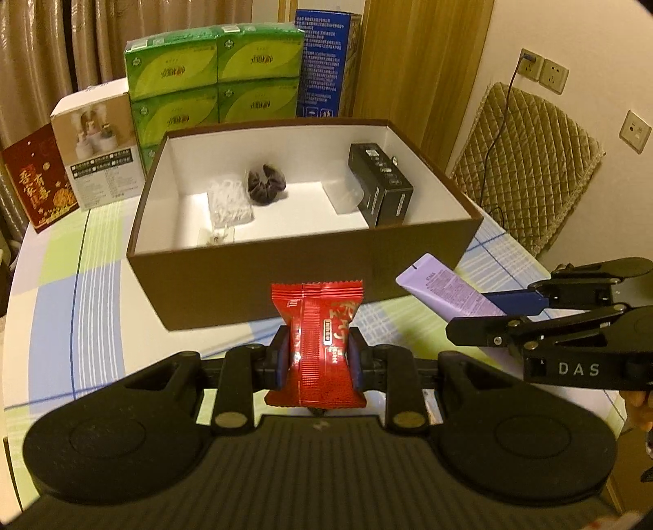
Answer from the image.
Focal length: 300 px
Prompt: So how far away from us is the checked tablecloth located at column 82, row 293 in this picture? (in cm) Leave out the unit.
Response: 30.1

Prompt: depth from camera for the red snack packet located at column 318, row 343
(in cm) Leave out the unit.
Response: 13.2

Prompt: Distance of the lilac tube located at column 445, row 289 from camera < 7 centimetres? (Y/N)
Response: N.

Prompt: What's the depth to the spot at column 392, row 283? (in cm) Leave out the unit.
Response: 32.9

Prompt: How long would a straight line from the spot at column 574, row 203 to the red snack packet located at column 318, row 343 be? (in cm) Leave out the unit.
Response: 88.9

